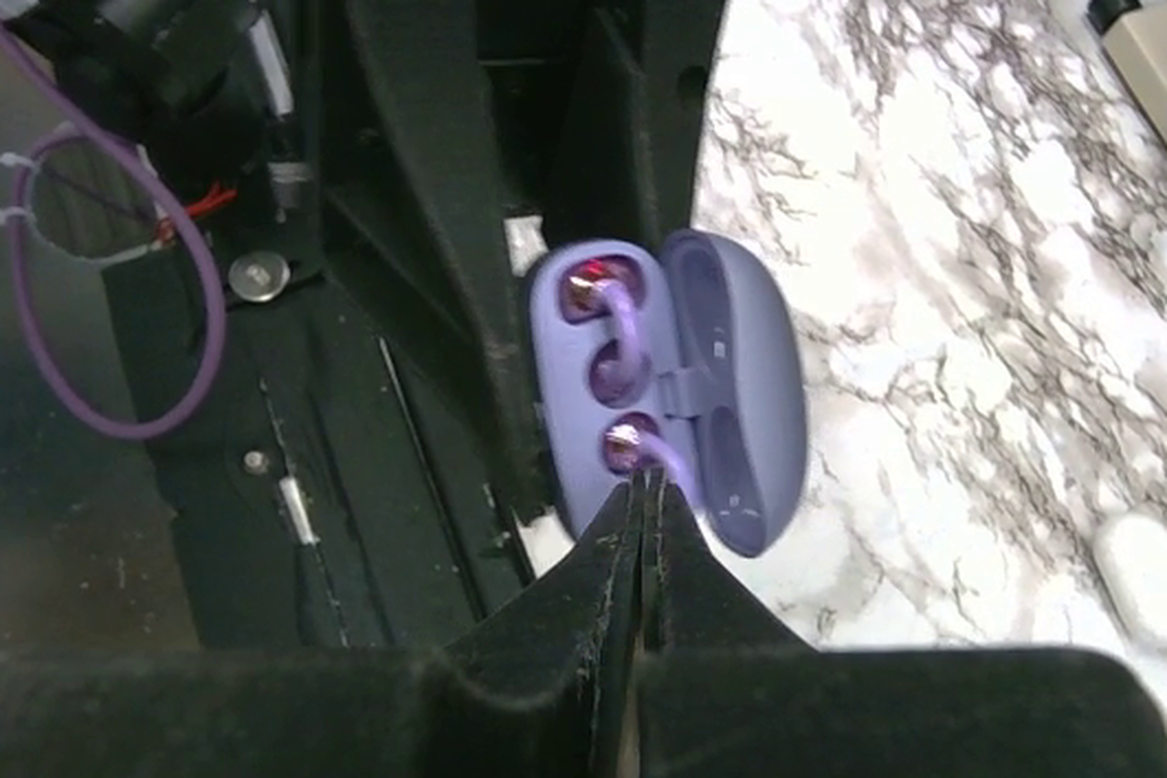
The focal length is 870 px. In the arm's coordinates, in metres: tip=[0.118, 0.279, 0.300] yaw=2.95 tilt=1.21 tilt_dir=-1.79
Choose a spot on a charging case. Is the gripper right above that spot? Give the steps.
Charging case: at (724, 383)
Where the gripper would land: (631, 621)
Gap right in the picture ≈ 0.014 m
Gap up in the picture ≈ 0.021 m
Picture right, in the arm's axes = (cos(yaw), sin(yaw)) = (cos(2.95), sin(2.95)) = (-0.982, 0.190)
Picture up, in the arm's axes = (-sin(yaw), cos(yaw)) = (-0.190, -0.982)
Move = gap right · picture right + gap up · picture up = 0.014 · (-0.982, 0.190) + 0.021 · (-0.190, -0.982) = (-0.018, -0.018) m
Goal = tip + move = (0.118, 0.279) + (-0.018, -0.018) = (0.100, 0.261) m
Length of the move = √((-0.018)² + (-0.018)²) = 0.025 m
Lined up (within 0.02 m)? 0.025 ≥ 0.02, so no
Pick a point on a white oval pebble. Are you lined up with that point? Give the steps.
White oval pebble: at (1139, 557)
Where the gripper would land: (631, 621)
Gap right in the picture ≈ 0.250 m
Gap up in the picture ≈ 0.026 m
Picture right, in the arm's axes = (cos(yaw), sin(yaw)) = (cos(2.95), sin(2.95)) = (-0.982, 0.190)
Picture up, in the arm's axes = (-sin(yaw), cos(yaw)) = (-0.190, -0.982)
Move = gap right · picture right + gap up · picture up = 0.250 · (-0.982, 0.190) + 0.026 · (-0.190, -0.982) = (-0.250, 0.022) m
Goal = tip + move = (0.118, 0.279) + (-0.250, 0.022) = (-0.132, 0.301) m
Length of the move = √((-0.250)² + 0.022²) = 0.251 m
Lined up (within 0.02 m)? 0.251 ≥ 0.02, so no
